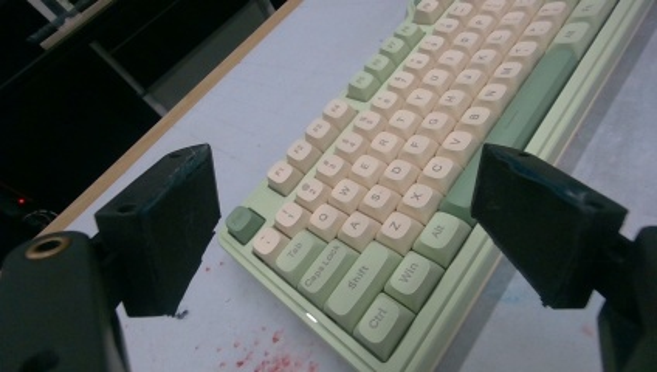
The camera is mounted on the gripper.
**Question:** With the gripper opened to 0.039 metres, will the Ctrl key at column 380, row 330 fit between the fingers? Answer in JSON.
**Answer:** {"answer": true}

